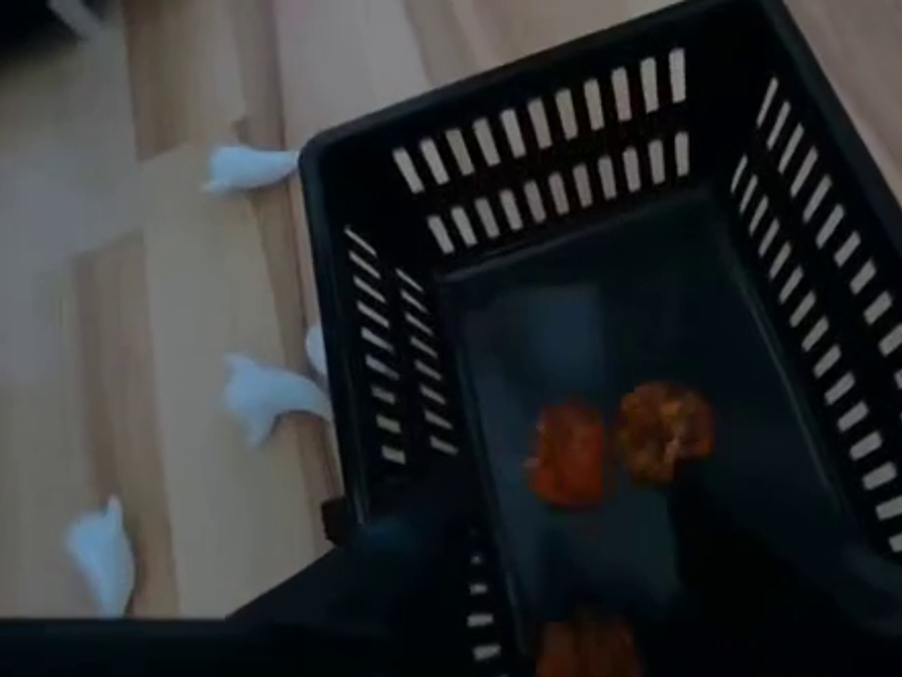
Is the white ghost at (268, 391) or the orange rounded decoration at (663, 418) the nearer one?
The orange rounded decoration.

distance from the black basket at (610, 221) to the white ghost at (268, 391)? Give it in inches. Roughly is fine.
About 4 inches.

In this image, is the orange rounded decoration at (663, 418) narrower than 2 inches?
Yep.

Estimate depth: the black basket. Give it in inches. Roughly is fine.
About 8 inches.

